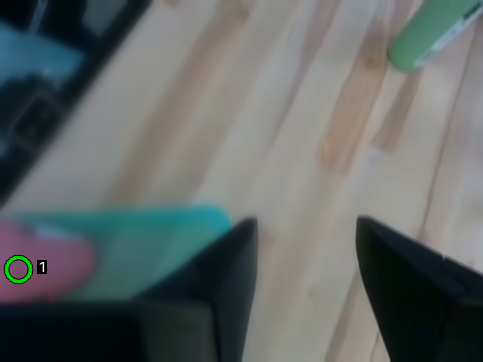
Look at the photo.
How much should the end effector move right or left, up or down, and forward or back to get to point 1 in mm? left: 141, down: 43, forward: 37
